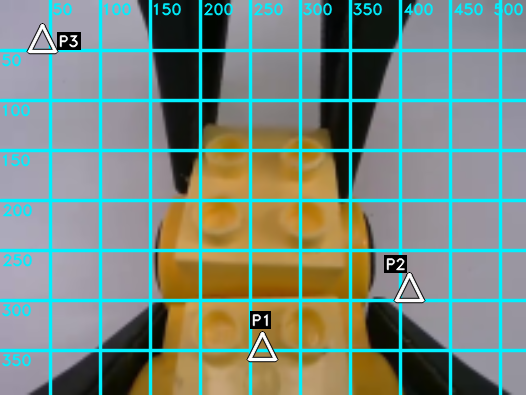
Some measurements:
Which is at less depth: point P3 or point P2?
point P2
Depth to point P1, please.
roughly 5.8cm
